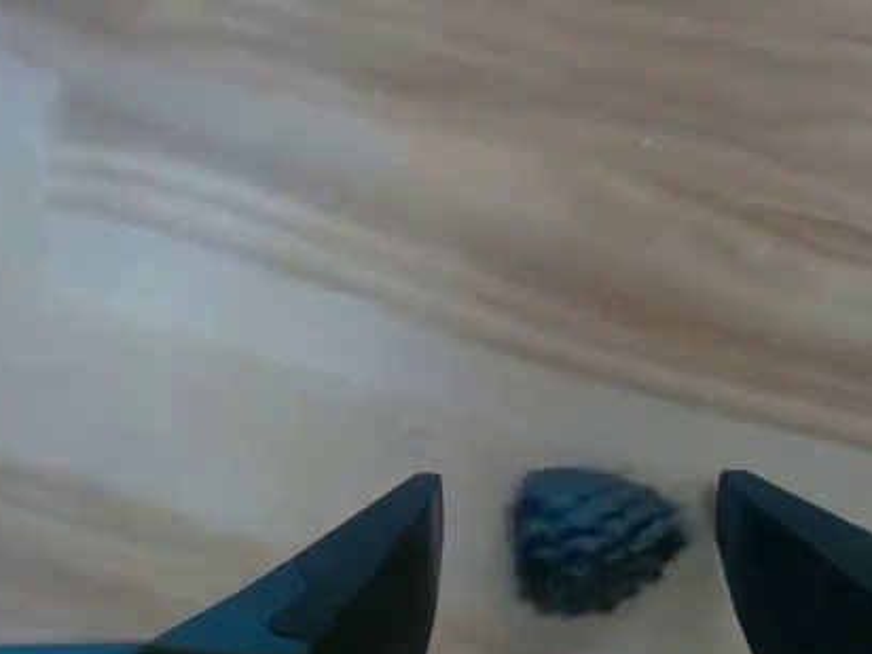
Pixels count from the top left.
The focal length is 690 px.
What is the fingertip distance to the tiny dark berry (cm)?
0.7
